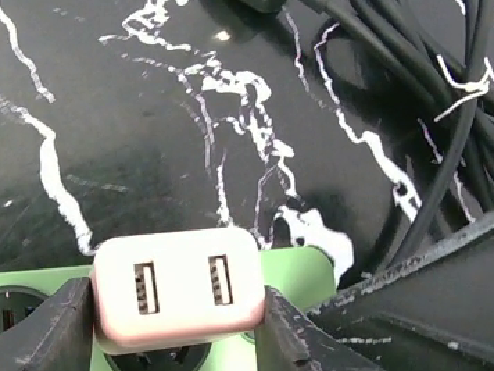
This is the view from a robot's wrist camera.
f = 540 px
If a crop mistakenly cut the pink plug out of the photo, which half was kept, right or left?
Right.
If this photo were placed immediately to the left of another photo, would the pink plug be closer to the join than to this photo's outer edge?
No.
